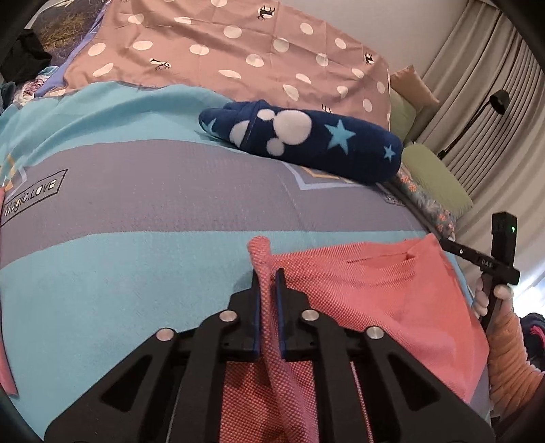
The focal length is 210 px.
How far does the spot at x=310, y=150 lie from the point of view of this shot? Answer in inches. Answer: Approx. 12.2 in
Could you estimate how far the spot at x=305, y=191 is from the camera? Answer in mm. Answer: Approx. 231 mm
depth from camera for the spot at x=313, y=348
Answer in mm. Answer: Approx. 65 mm
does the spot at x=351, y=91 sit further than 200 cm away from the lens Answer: No
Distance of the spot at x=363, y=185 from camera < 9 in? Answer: No
